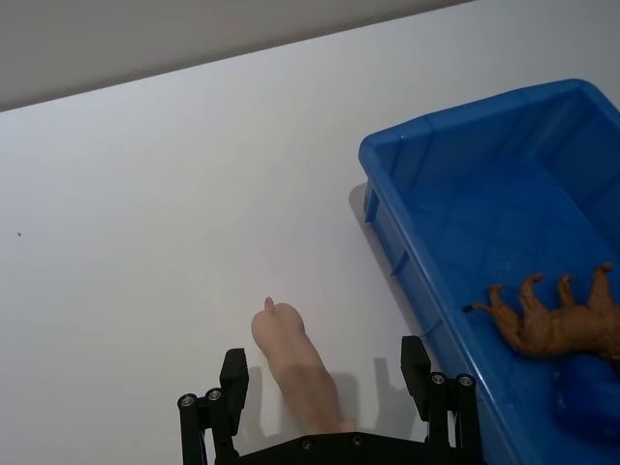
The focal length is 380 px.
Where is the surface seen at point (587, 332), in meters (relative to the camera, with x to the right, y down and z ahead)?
(0.164, 0.063, 0.225)

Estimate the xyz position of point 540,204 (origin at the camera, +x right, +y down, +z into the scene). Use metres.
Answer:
(0.178, -0.017, 0.295)

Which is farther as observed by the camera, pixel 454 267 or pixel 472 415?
pixel 454 267

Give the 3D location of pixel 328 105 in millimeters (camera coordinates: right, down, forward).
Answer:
(16, -111, 348)

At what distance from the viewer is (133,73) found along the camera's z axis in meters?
0.358

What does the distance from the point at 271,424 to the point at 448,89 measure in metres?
0.319

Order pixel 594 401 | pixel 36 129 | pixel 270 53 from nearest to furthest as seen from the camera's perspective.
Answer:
pixel 594 401 → pixel 36 129 → pixel 270 53

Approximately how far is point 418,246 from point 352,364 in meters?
0.094

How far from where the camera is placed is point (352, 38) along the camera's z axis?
1.280ft

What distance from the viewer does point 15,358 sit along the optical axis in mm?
242

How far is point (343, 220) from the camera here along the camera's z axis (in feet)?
0.959

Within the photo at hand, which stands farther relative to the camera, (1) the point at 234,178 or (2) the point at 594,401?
(1) the point at 234,178

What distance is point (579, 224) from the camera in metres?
0.288

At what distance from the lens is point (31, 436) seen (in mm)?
224

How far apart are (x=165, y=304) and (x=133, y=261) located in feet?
0.139

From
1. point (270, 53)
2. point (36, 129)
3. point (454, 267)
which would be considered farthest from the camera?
point (270, 53)

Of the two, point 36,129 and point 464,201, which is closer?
point 464,201

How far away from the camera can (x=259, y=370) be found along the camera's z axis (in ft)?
0.796

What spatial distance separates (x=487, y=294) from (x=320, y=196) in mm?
141

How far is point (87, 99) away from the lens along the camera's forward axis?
34.2 centimetres

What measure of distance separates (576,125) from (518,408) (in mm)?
200

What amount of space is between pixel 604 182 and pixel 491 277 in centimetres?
10.5

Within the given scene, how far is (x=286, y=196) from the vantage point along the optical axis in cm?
30.2
